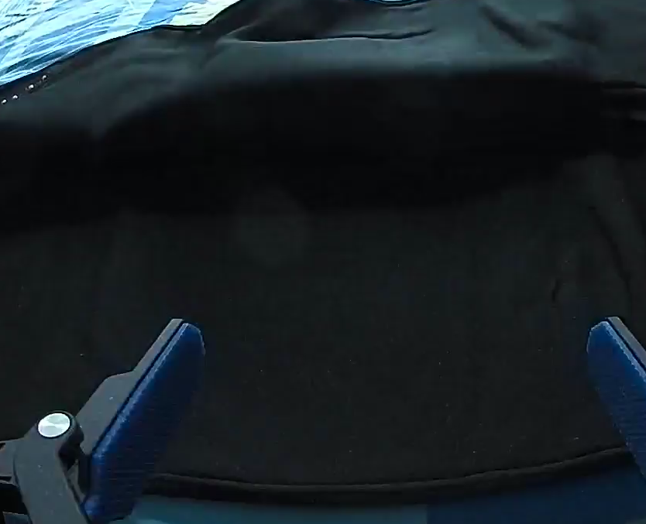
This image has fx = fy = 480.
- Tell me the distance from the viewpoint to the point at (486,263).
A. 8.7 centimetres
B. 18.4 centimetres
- B
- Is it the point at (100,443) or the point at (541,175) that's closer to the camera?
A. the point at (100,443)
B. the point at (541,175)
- A
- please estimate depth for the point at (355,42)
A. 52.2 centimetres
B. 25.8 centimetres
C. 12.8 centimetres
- B
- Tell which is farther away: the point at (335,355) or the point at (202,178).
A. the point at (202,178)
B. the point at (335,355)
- A
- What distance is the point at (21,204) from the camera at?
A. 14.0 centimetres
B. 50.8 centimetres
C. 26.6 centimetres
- C
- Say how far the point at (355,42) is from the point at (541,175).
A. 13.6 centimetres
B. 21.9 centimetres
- A
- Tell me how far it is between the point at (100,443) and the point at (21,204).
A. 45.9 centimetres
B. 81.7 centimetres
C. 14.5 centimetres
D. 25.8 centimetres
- D
